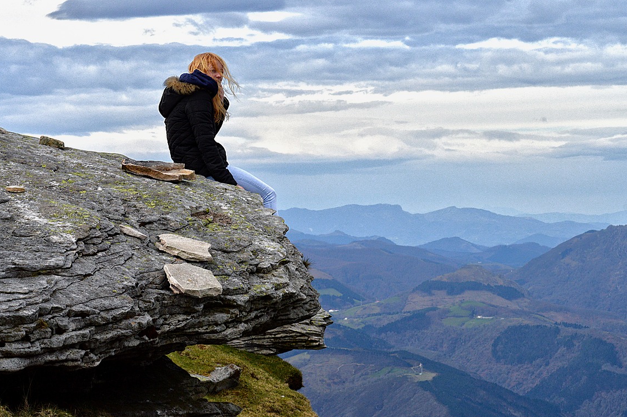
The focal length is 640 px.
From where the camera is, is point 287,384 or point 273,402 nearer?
point 273,402

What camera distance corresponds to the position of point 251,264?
16.5 metres

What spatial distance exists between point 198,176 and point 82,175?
11.5 ft

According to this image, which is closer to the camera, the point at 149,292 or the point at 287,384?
the point at 149,292

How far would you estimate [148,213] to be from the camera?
16.9 metres

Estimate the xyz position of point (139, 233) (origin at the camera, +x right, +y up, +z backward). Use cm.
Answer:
(-422, -61, -1558)

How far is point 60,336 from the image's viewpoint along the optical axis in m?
12.3

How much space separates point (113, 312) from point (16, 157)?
271 inches

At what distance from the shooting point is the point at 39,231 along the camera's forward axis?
45.1ft

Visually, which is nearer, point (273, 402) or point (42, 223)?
point (42, 223)

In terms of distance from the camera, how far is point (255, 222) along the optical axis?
1844 centimetres

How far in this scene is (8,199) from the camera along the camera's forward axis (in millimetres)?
14603

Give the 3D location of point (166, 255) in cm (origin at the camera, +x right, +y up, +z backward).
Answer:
(-351, -113, -1535)

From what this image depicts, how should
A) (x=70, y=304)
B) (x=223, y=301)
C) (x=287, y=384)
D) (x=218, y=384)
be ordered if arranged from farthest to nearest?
(x=287, y=384) > (x=218, y=384) > (x=223, y=301) > (x=70, y=304)

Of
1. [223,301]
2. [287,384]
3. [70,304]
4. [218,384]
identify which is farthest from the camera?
[287,384]

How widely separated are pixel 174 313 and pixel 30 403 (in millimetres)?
3493

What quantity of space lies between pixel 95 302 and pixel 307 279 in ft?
22.8

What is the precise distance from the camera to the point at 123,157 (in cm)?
2104

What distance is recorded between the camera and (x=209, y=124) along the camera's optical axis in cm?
1880

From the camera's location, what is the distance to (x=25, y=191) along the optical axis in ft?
50.1

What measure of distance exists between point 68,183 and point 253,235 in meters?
5.04

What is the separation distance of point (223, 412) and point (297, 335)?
36.6 ft

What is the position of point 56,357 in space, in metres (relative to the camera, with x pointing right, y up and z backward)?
(-4.95, -2.87, -12.44)
